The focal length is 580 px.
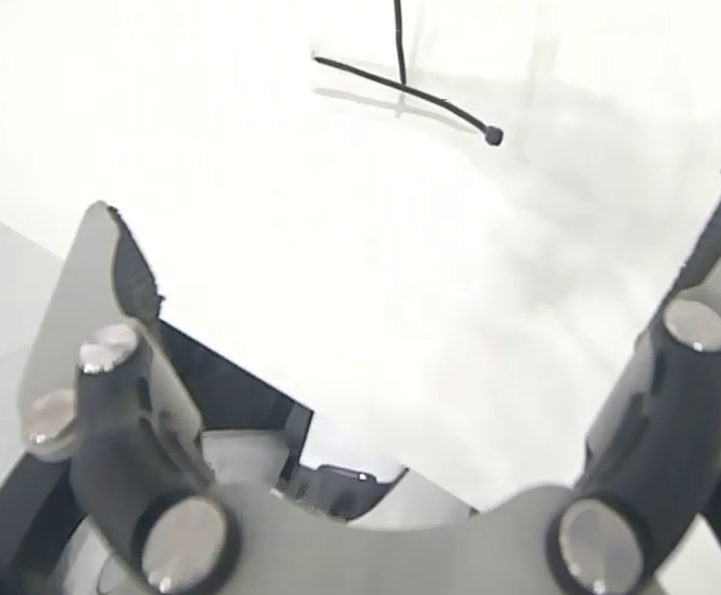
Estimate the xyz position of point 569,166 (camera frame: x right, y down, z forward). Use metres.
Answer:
(0.073, -0.045, 0.173)

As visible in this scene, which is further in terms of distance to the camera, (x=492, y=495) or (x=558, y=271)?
(x=492, y=495)

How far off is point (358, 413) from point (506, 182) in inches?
5.84

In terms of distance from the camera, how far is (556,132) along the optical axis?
0.554 feet

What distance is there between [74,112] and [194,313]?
0.125 meters

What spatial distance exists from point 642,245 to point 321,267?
0.445 ft

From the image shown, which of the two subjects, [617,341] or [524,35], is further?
[617,341]

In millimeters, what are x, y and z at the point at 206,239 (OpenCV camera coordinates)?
(-75, -33, 281)

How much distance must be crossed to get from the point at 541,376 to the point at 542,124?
0.340 feet

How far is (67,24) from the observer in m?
0.256

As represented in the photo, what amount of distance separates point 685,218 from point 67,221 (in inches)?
12.80

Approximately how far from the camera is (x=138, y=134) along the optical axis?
0.269 m

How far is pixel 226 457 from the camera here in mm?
714

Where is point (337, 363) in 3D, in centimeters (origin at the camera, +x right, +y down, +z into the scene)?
(-0.8, 2.8, 27.7)

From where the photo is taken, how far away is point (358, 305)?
25.2 centimetres

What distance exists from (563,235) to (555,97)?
5.0 centimetres

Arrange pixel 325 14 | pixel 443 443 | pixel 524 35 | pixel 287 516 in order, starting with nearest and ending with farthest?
pixel 287 516 → pixel 524 35 → pixel 325 14 → pixel 443 443

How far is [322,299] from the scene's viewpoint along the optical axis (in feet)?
0.857

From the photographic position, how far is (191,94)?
23.9 centimetres

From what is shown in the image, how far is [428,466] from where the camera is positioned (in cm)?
28.1

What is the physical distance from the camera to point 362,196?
22.1cm

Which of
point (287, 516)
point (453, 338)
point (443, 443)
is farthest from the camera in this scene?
point (443, 443)

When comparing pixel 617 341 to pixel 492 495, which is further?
pixel 492 495
